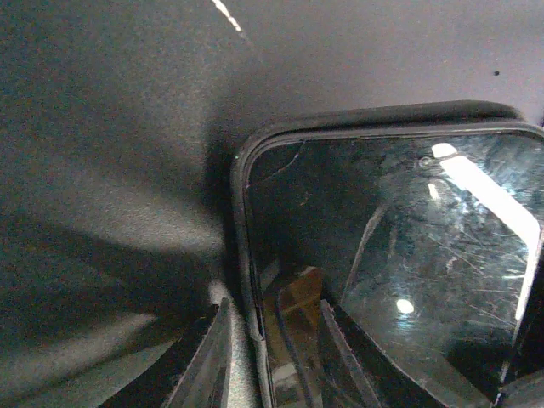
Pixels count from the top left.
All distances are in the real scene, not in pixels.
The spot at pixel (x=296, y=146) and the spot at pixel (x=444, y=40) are 11.7 cm apart.
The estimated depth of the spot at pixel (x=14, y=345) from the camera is 6.5 cm.
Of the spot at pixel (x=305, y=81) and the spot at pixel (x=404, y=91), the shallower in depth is the spot at pixel (x=305, y=81).
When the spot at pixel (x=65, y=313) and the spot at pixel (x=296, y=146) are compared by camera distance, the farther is the spot at pixel (x=296, y=146).
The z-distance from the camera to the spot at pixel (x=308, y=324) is 10.6 cm.
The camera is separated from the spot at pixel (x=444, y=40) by 15.7 cm.
